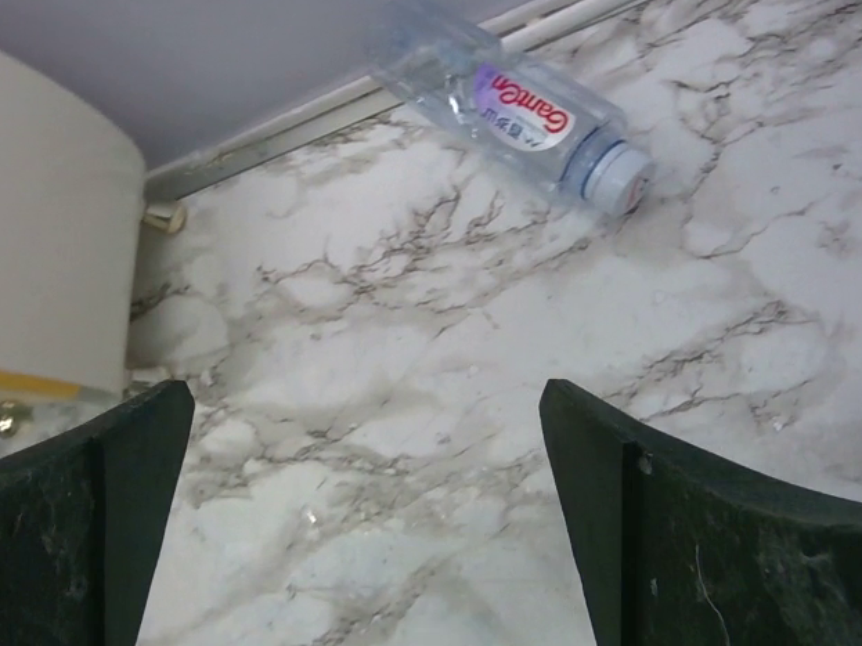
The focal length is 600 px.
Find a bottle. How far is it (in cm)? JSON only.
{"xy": [493, 96], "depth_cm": 30.2}
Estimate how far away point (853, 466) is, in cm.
25.2
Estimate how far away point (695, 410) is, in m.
0.282
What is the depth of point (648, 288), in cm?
30.3
